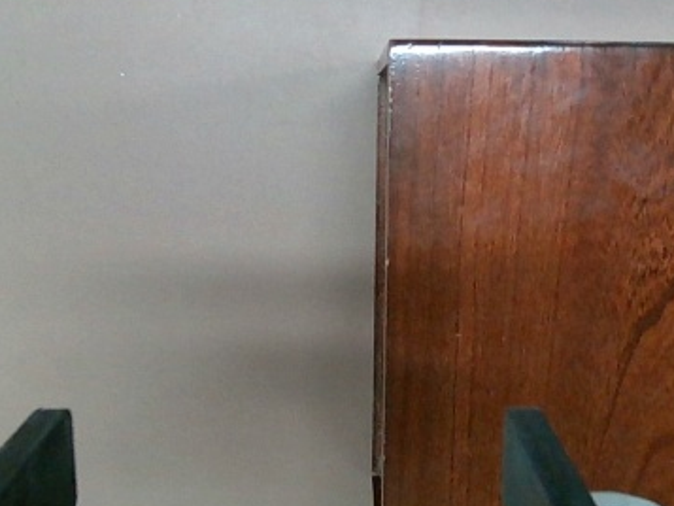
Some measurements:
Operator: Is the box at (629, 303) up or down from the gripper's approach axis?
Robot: It's down in the gripper's frame.
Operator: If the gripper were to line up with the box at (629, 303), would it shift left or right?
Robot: My answer: right.
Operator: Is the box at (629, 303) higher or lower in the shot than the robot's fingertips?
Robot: In the shot, the box at (629, 303) appears higher than the robot's fingertips.
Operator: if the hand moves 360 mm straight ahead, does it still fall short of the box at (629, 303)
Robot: no
